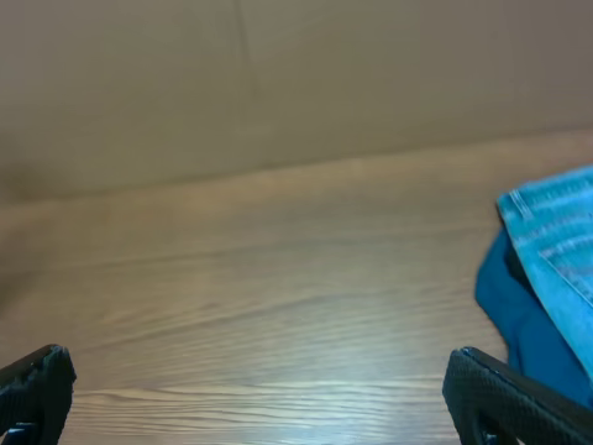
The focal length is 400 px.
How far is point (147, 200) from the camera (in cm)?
75.4
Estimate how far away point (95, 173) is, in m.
0.755
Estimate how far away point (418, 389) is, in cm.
49.4
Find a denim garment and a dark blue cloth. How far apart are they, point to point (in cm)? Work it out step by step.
Denim garment: at (591, 252), depth: about 49.5 cm
Dark blue cloth: at (518, 324), depth: about 49.1 cm
Offset across the image: about 12.9 cm
Depth offset = 49.5 - 49.1 = 0.4 cm
Straight-line distance = sqrt(offset across the image^2 + depth offset^2) = sqrt(12.9^2 + 0.4^2) = 12.9 cm
